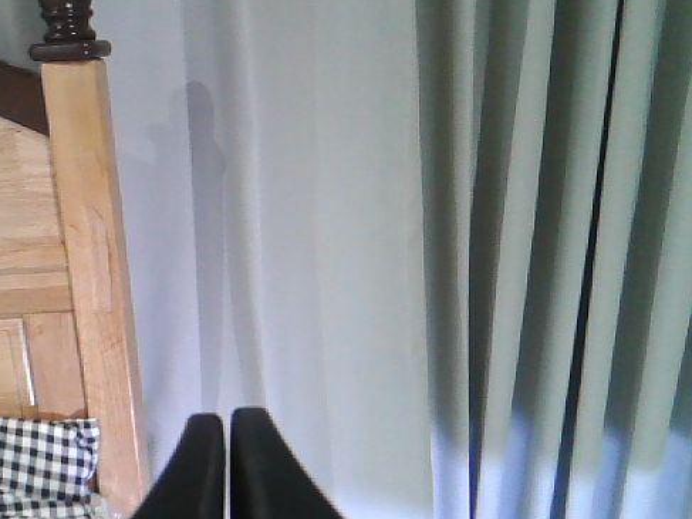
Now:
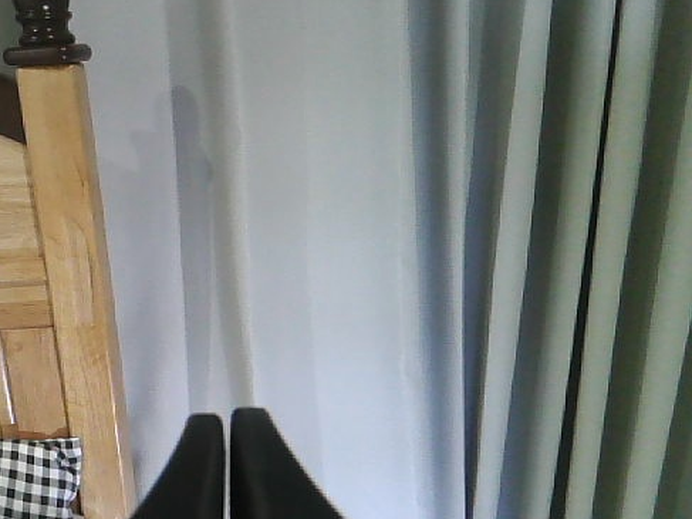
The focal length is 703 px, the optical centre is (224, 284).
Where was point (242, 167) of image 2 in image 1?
[255, 159]
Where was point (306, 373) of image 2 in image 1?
[315, 360]
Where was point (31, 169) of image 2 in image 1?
[54, 160]
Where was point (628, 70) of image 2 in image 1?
[631, 68]
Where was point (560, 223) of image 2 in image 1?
[564, 217]
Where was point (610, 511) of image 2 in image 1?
[611, 499]
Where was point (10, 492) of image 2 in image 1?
[31, 469]
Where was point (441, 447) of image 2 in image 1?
[446, 434]
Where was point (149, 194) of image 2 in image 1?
[165, 185]
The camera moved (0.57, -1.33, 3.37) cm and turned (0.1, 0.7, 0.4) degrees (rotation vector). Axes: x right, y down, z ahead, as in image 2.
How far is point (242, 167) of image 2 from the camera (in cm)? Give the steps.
In image 1: (255, 159)
Lens distortion: small
Without the rotation = (255, 159) rotated by (-0.1, -0.7, -0.4) degrees = (246, 160)
Parallax in y = 160 - 167 = -7 px, too small to triangulate
Depth ≈ 85.6 cm
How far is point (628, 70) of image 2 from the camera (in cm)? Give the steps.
In image 1: (631, 68)
Lens distortion: small
Without the rotation = (631, 68) rotated by (-0.1, -0.7, -0.4) degrees = (618, 68)
Parallax in x = 618 - 628 = -10 px
Pixels from centre = 618 - 224 = 394 px
Depth = (focal length × move right - pixels from centre × move ahead) / parallax = (703 × 0.57 - 394 × 3.37) / (-10) = (400.71 - 1327.78) / (-10) = -927.07 / (-10) = 92.7 cm
